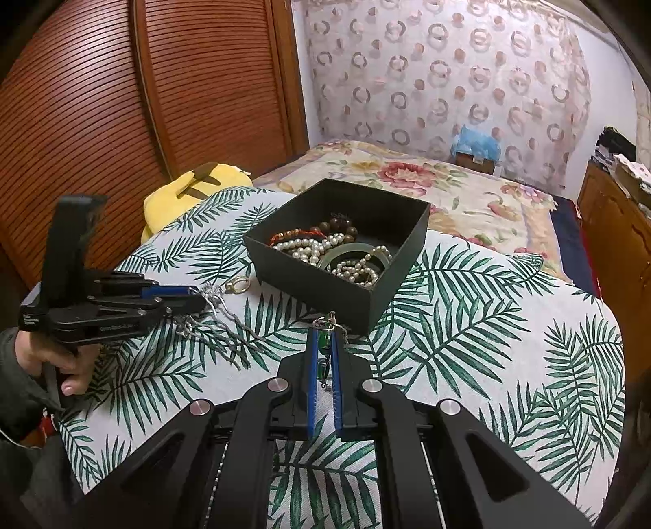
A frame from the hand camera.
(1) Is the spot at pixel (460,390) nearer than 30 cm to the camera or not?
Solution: yes
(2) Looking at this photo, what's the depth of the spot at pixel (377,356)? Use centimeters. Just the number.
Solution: 18.0
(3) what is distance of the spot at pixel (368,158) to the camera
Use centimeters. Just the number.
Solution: 119.6
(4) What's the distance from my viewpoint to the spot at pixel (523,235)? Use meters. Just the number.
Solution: 0.679
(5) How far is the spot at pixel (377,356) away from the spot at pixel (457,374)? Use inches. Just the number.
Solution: 2.6
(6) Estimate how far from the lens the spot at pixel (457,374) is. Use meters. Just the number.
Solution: 0.158
